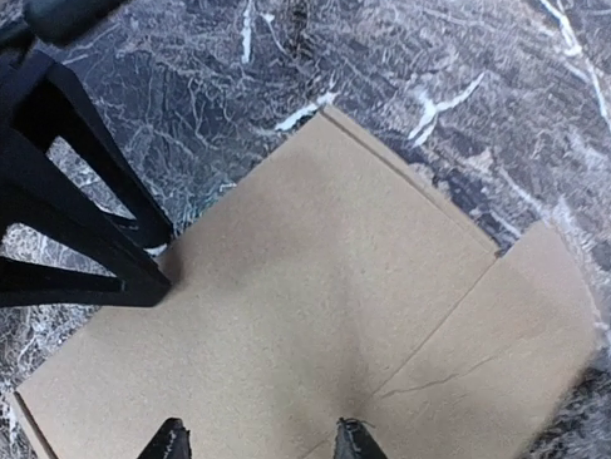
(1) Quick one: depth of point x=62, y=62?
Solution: 26.3 centimetres
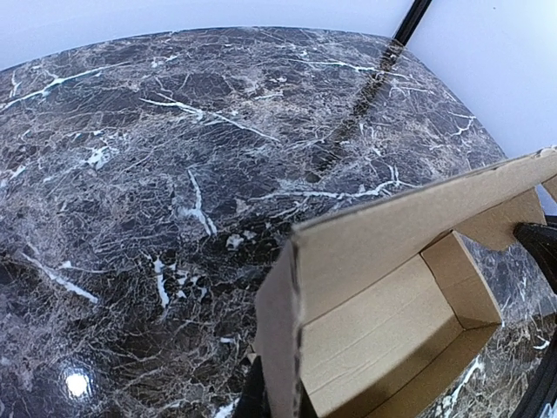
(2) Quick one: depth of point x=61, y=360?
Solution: 16.3 centimetres
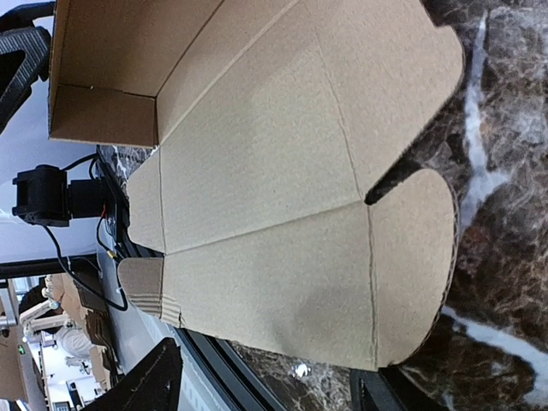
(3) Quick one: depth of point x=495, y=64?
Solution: 5.5 centimetres
